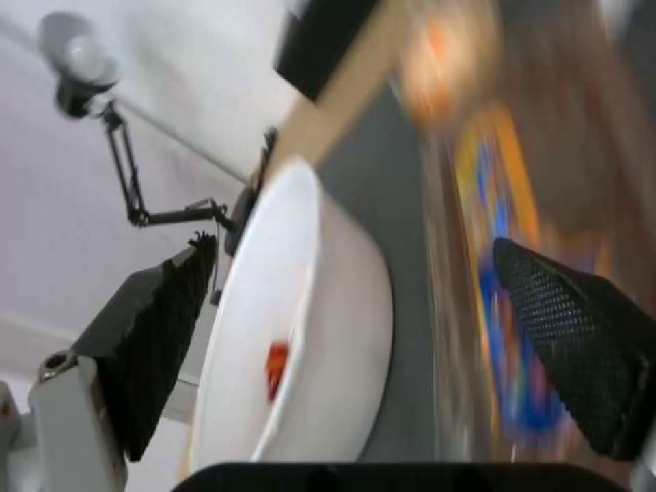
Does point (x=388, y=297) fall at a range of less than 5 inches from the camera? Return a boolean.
False
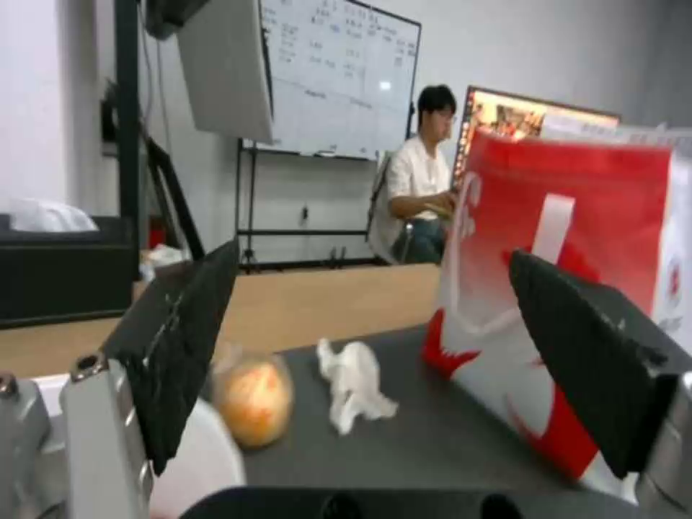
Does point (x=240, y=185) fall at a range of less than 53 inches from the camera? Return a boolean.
False
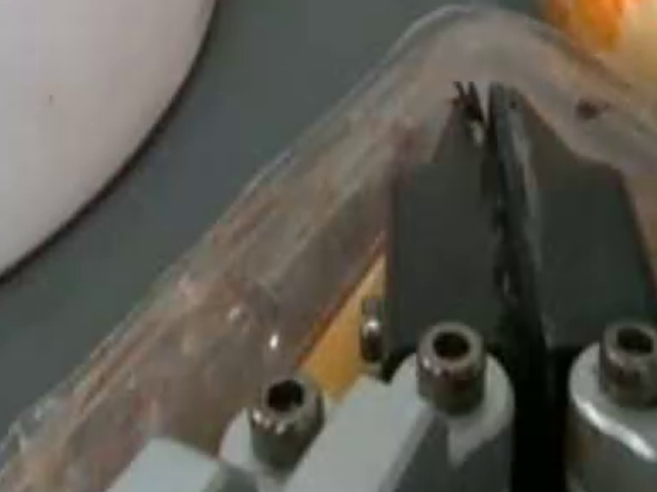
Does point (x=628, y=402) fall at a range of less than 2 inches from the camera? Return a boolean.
False
